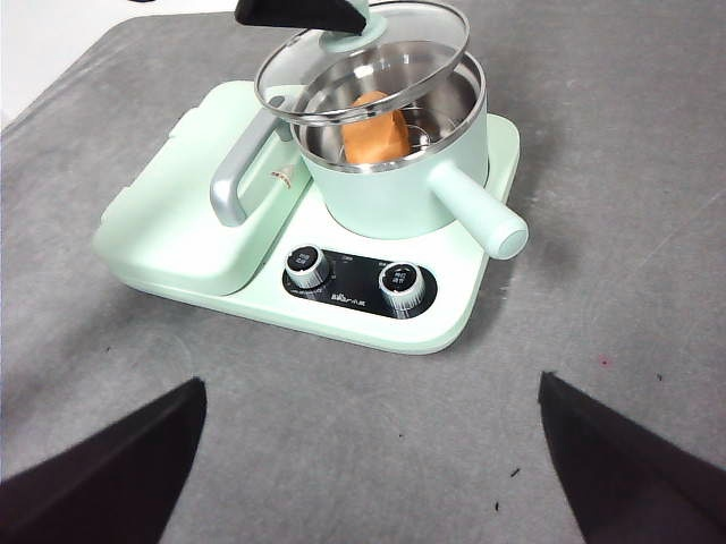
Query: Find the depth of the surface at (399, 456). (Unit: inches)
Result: ~14.9 inches
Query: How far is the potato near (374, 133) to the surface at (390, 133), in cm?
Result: ~1.2 centimetres
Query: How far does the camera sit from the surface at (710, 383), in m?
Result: ~0.359 metres
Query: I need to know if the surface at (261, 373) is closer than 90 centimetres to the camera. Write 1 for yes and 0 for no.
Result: 1
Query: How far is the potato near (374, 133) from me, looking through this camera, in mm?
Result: ~396 millimetres
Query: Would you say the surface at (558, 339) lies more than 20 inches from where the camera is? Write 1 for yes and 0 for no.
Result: 0
